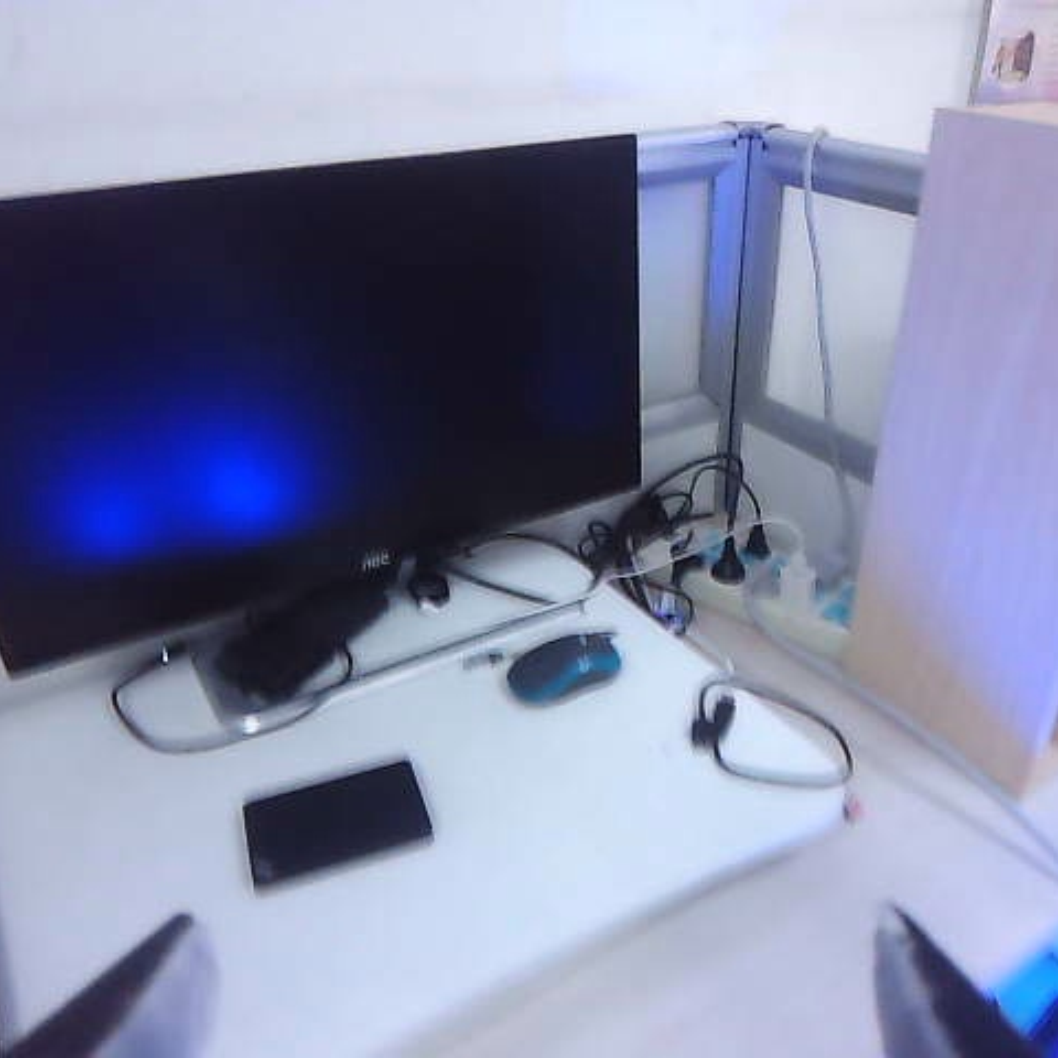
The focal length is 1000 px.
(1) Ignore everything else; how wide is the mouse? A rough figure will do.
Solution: Around 5 centimeters
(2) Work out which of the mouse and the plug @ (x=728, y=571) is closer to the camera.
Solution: The mouse
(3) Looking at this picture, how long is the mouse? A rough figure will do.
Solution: Around 9 centimeters
